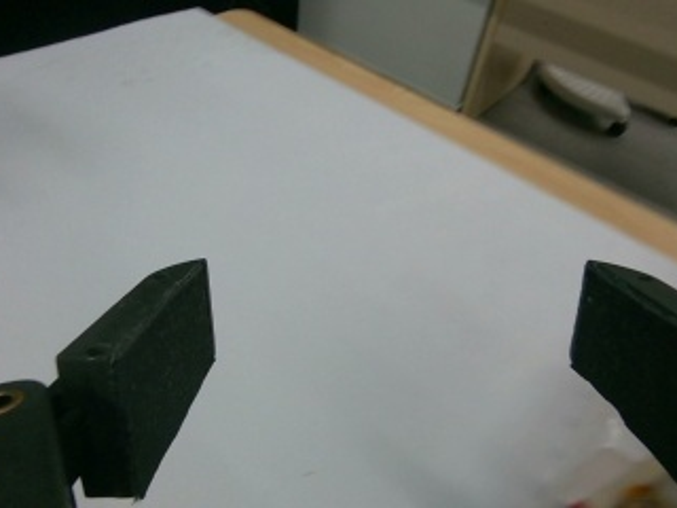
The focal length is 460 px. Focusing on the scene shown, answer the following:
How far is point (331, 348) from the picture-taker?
0.976 ft

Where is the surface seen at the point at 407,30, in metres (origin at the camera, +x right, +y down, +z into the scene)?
(0.232, -0.748, 1.527)

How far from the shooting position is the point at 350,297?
1.070 ft

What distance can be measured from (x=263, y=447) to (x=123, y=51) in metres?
0.49

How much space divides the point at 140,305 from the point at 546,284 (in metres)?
0.34

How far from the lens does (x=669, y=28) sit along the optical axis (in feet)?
3.58

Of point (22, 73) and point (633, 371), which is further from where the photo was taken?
point (22, 73)

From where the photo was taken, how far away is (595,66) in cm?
124.5

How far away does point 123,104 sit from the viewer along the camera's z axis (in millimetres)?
462

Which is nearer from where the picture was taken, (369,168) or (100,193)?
(100,193)

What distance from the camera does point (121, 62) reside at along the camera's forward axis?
516 mm

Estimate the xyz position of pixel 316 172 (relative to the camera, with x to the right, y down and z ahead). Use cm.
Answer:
(-2.0, -7.4, 41.7)

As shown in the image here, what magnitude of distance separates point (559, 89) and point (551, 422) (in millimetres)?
1767

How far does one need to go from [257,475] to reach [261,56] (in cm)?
48.0

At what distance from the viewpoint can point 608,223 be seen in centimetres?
43.7

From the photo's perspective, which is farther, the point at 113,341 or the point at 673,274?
the point at 673,274

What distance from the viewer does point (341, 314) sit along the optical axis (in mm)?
316
